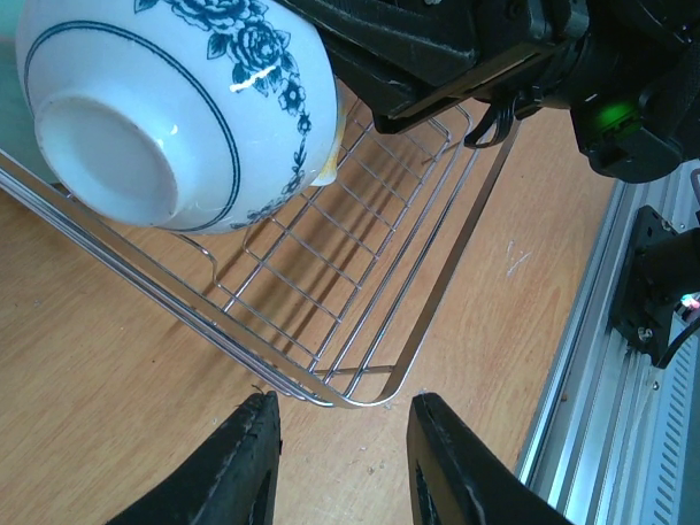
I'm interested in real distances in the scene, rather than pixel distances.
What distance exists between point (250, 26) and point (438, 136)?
0.342 metres

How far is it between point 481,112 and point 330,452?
380 mm

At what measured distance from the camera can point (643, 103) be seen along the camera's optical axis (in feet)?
0.748

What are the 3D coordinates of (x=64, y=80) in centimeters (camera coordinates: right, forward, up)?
(-7.8, 12.0, 5.0)

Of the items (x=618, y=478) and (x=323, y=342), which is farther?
(x=618, y=478)

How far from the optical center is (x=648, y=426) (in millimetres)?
420

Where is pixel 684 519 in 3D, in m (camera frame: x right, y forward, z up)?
(0.289, 0.396, -0.223)

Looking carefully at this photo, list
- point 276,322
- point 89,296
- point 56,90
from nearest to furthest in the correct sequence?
point 56,90, point 89,296, point 276,322

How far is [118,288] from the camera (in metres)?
0.267

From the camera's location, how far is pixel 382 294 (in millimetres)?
349

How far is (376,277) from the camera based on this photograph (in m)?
0.352

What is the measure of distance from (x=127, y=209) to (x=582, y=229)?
1.582ft

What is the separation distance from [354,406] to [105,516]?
0.143 metres

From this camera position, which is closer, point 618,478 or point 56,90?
point 56,90

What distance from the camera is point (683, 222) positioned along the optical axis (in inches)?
23.46

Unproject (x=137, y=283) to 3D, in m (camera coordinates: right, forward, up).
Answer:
(-0.096, 0.200, -0.009)

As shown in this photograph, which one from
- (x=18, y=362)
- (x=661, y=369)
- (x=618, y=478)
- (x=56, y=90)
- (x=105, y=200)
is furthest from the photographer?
(x=661, y=369)

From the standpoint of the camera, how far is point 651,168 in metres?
0.250

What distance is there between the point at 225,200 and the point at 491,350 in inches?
11.54

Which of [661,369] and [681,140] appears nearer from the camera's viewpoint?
[681,140]

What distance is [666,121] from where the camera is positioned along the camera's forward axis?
0.226 metres

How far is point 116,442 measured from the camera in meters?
0.238
